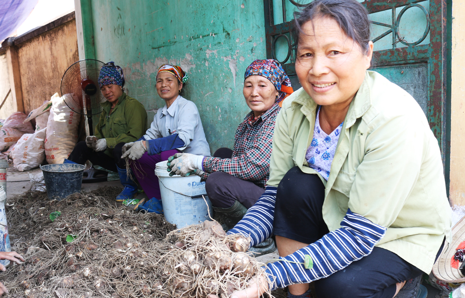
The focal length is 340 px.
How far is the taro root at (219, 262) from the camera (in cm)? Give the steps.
Opposite edges: (203, 261), (231, 261)
Physical span ≈ 9.8 cm
Apparent span = 231 - 203 = 28 px
Depth = focal length · physical span / apparent span = 340 · 9.8 / 28 = 119.0 cm
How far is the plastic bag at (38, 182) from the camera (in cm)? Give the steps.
Opposite edges: (40, 171), (43, 191)
Physical span ≈ 24.3 cm
Apparent span = √((43 - 40)² + (191 - 171)²) = 20 px
Depth = focal length · physical span / apparent span = 340 · 24.3 / 20 = 413.1 cm
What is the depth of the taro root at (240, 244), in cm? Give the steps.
Opposite edges: (229, 243), (249, 243)
Physical span ≈ 7.7 cm
Apparent span = 249 - 229 = 20 px
Depth = focal length · physical span / apparent span = 340 · 7.7 / 20 = 130.9 cm
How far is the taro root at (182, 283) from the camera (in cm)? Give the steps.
Opposite edges: (172, 282), (191, 282)
Physical span ≈ 6.5 cm
Apparent span = 191 - 172 = 19 px
Depth = focal length · physical span / apparent span = 340 · 6.5 / 19 = 116.3 cm
